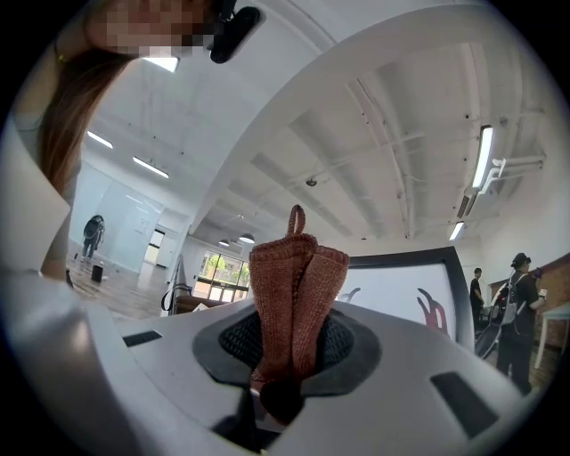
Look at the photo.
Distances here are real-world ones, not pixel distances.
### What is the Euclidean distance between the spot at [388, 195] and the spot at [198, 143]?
Around 5.52 m, point to point.

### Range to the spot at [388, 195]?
Close to 3.09 m.

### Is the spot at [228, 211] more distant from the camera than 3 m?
Yes.

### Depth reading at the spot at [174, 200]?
5.22 m from the camera.

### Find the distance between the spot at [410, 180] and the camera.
Around 2.32 m.

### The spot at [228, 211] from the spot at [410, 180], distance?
Just about 6.92 m.

